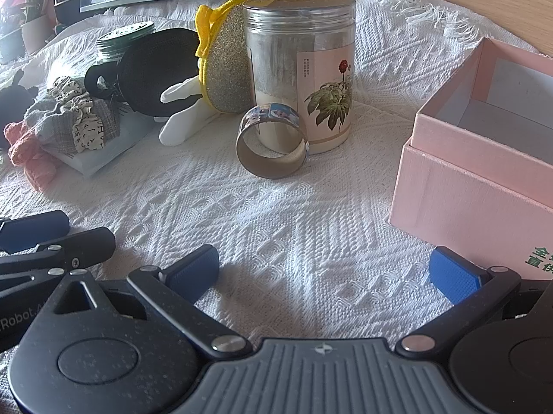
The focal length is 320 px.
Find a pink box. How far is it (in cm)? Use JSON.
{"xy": [531, 167], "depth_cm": 10.6}
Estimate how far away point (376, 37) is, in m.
0.31
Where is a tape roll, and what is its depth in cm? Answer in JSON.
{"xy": [265, 167], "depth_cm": 19.6}
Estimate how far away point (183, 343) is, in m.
0.05
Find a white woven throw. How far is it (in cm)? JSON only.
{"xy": [315, 262], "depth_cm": 15.1}
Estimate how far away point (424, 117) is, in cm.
12.5
